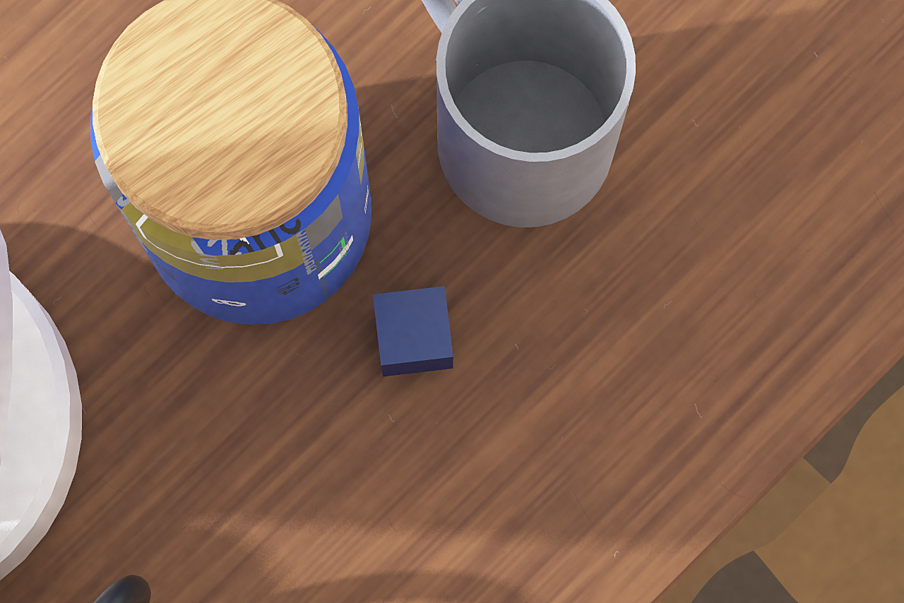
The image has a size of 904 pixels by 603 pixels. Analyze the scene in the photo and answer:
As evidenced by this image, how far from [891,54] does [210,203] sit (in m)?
0.296

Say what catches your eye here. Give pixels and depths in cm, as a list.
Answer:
- cube (413, 331): 80.8 cm

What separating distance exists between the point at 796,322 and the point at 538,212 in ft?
0.345

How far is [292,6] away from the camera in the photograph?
857 millimetres

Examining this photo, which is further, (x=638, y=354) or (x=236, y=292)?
(x=638, y=354)

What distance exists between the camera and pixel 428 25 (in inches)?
33.71

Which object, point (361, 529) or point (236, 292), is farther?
point (361, 529)

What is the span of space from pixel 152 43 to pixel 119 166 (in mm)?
40

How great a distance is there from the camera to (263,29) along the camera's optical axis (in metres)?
0.702

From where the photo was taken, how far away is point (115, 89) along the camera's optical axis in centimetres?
69.8

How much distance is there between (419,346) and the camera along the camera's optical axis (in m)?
0.807

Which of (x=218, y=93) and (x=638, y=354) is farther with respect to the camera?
(x=638, y=354)

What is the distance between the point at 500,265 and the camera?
2.753 ft

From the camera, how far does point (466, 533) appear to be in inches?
32.30

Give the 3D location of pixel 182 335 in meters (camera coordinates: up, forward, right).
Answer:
(-0.013, 0.834, -0.099)

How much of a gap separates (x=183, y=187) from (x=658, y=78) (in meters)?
0.231

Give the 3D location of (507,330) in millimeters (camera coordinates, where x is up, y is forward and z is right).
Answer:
(-11, 834, 20)

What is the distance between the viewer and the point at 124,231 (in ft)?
2.759
